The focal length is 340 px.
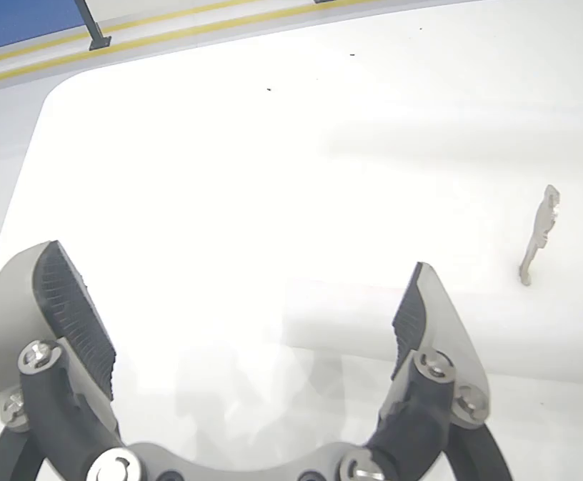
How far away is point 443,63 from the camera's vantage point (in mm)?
340

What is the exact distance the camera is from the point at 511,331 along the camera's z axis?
18.0 centimetres

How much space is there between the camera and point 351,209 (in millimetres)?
233

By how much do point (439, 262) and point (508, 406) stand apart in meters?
0.077

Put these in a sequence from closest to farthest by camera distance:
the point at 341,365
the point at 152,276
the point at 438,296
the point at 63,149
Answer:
the point at 438,296, the point at 341,365, the point at 152,276, the point at 63,149

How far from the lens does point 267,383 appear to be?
6.78 inches

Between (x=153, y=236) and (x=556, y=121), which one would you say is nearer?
(x=153, y=236)

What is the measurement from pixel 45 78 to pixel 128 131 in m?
2.275

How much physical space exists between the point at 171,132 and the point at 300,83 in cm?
13.1

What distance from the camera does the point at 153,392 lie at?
0.555 feet

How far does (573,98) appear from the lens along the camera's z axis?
12.10 inches

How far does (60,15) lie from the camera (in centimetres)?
185.5

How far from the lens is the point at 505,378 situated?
0.177 meters

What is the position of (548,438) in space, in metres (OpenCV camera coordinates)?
(0.118, 0.090, 0.163)

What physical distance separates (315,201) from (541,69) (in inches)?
10.44

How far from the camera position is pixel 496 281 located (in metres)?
0.196

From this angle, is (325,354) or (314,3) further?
(314,3)

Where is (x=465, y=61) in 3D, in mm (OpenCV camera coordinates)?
(163, -169, 341)

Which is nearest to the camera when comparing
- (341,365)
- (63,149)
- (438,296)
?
(438,296)

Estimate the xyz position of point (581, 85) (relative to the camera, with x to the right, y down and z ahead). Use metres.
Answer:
(0.253, -0.136, 0.318)

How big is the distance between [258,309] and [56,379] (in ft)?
0.416

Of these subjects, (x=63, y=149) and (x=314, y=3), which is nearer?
(x=63, y=149)

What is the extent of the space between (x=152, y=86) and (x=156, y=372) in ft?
0.939
